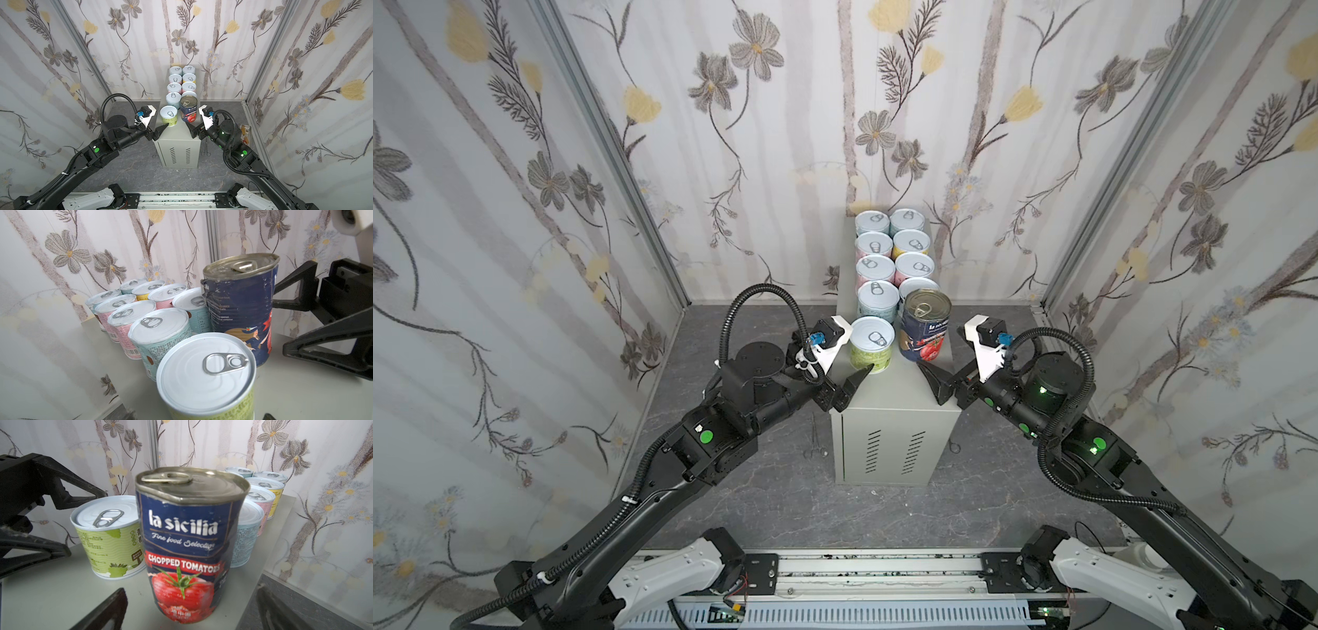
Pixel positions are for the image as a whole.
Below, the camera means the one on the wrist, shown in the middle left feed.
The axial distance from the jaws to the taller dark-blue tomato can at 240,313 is 7cm.
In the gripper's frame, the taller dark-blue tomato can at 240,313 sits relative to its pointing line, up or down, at 4cm up.
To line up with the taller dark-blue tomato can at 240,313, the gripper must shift right.
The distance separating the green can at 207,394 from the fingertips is 2cm.
